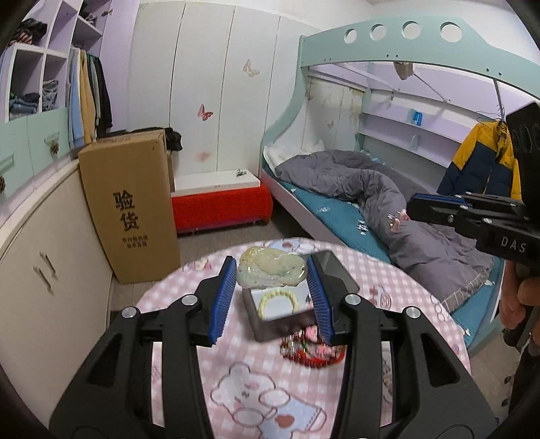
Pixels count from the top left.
the tall cardboard box located at (132, 202) depth from viewpoint	0.84 meters
the small grey jewelry box located at (270, 324) depth (from camera)	0.21 meters
depth to the red bench located at (219, 206)	1.45 meters
camera range to the point at (248, 144)	1.70 meters
